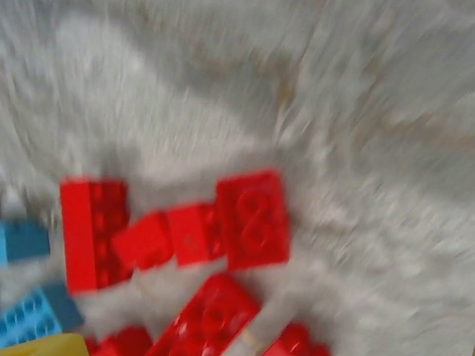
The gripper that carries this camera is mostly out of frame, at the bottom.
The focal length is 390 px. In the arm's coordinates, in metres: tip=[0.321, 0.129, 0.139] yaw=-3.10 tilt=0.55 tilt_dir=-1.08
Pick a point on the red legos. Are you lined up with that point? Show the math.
Red legos: pixel (205, 330)
Spot straight below the gripper: (339, 276)
Error right in the image: about -0.069 m
Error up in the image: about -0.027 m
Image right, in the arm's axes = (cos(yaw), sin(yaw)) = (cos(-3.10), sin(-3.10)) = (-0.999, -0.042)
Image up, in the arm's axes = (-sin(yaw), cos(yaw)) = (0.042, -0.999)
Move = error right * image right + error up * image up = -0.069 * (-0.999, -0.042) + (-0.027) * (0.042, -0.999) = (0.068, 0.030) m
New position = tip + move = (0.321, 0.129) + (0.068, 0.030) = (0.389, 0.159) m
Length of the move = sqrt(0.068^2 + 0.030^2) = 0.074 m
Lined up (within 0.02 m)? 0.074 >= 0.02, so no
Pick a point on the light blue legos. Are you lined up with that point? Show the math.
Light blue legos: pixel (15, 244)
Spot straight below the gripper: (339, 276)
Error right in the image: about -0.188 m
Error up in the image: about 0.020 m
Image right, in the arm's axes = (cos(yaw), sin(yaw)) = (cos(-3.10), sin(-3.10)) = (-0.999, -0.042)
Image up, in the arm's axes = (-sin(yaw), cos(yaw)) = (0.042, -0.999)
Move = error right * image right + error up * image up = -0.188 * (-0.999, -0.042) + 0.020 * (0.042, -0.999) = (0.189, -0.012) m
New position = tip + move = (0.321, 0.129) + (0.189, -0.012) = (0.510, 0.117) m
Length of the move = sqrt(0.189^2 + (-0.012)^2) = 0.189 m
Lined up (within 0.02 m)? 0.189 >= 0.02, so no
